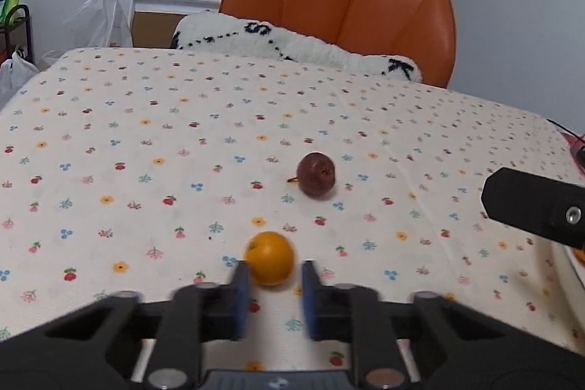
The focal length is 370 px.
- i wonder if the dark red round fruit at 316,174 is wider than 1 cm
Options: No | Yes
- Yes
- Where along the depth axis is the plate at 580,293, counting from the camera?
Options: 24.0 cm | 15.7 cm
- 15.7 cm
- Next, the distance between the flower-print tablecloth at 131,168 and the fluffy white cushion at 296,45.
Options: 49.6 cm | 24.6 cm
- 49.6 cm
